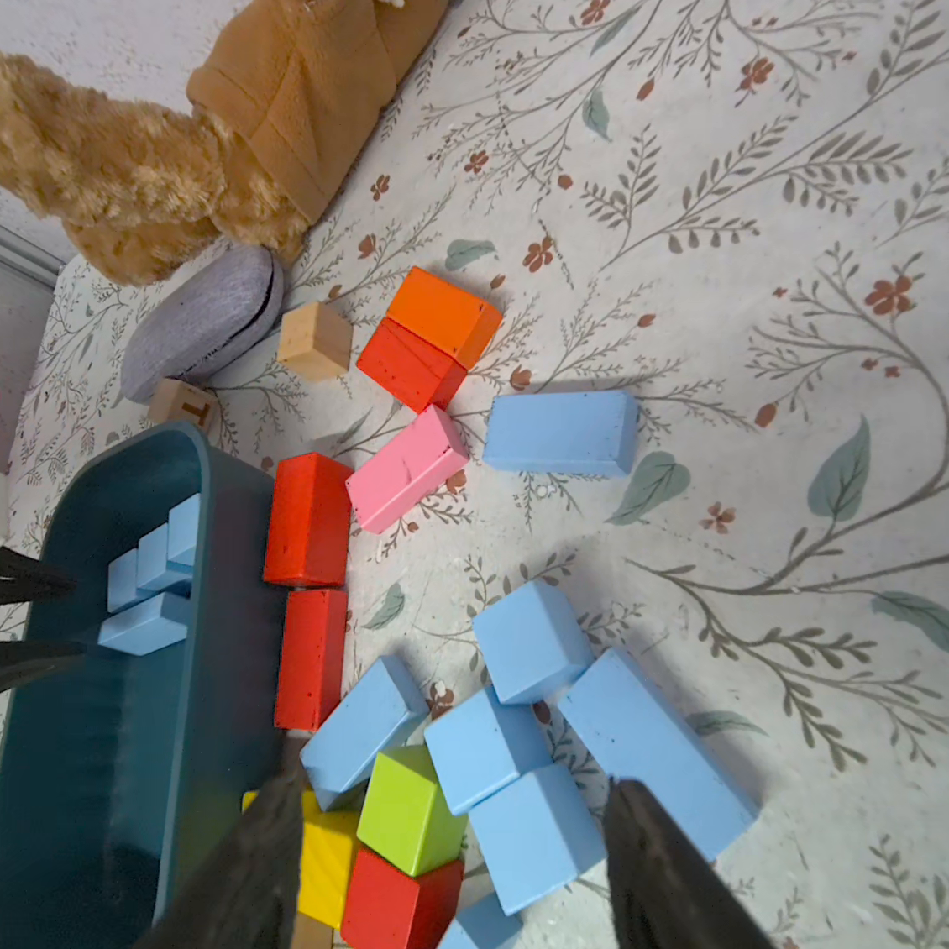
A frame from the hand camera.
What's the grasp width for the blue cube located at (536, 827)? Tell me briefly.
3.7 cm or so.

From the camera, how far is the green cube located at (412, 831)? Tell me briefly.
20.3 cm.

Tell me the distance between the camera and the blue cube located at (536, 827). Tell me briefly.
Roughly 17.9 cm from the viewpoint.

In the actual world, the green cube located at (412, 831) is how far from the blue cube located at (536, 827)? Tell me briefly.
I get 4.9 cm.

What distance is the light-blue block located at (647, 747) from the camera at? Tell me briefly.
18.1 cm from the camera.

